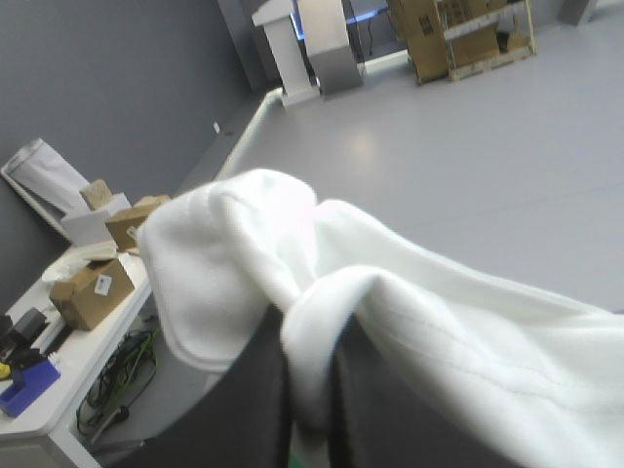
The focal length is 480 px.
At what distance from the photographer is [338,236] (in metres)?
0.13

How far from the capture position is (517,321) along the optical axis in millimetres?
134

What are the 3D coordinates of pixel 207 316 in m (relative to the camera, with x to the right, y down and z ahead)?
(-0.027, 0.028, 0.127)

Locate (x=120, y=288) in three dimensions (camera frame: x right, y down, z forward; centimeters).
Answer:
(-64.6, 27.0, 167.1)

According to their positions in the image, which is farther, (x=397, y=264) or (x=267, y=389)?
(x=397, y=264)

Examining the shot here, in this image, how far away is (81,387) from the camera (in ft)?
4.45

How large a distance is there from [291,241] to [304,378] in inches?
1.61

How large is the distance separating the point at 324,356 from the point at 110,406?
2317 mm

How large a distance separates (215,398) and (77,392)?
1484 mm

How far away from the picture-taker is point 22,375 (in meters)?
1.29

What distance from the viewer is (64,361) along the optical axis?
145.0cm

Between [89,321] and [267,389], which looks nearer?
[267,389]

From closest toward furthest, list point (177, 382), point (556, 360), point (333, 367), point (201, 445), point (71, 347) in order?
point (201, 445)
point (333, 367)
point (556, 360)
point (71, 347)
point (177, 382)

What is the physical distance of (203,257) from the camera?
0.13 metres

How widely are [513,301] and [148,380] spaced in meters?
2.35

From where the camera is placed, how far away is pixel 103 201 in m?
2.24

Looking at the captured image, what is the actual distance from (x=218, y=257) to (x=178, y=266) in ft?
0.04

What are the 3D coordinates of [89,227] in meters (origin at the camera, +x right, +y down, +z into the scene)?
(-1.002, 0.081, 2.224)

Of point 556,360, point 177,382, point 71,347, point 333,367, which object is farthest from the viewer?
point 177,382

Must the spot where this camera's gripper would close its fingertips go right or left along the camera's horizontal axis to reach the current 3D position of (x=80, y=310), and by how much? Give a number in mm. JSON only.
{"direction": "left", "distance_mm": 714}

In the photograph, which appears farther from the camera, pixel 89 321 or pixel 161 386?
pixel 161 386

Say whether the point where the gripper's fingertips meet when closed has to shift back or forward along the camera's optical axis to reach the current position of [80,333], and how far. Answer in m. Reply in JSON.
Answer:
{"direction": "forward", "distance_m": 1.442}

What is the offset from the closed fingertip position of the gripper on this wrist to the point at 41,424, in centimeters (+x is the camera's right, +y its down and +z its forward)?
(-66.9, 50.7, 110.0)

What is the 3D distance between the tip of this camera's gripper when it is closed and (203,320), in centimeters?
3.0

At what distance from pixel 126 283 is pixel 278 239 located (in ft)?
5.61

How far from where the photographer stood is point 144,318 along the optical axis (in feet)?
8.78

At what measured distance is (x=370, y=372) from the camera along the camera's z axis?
3.31 inches
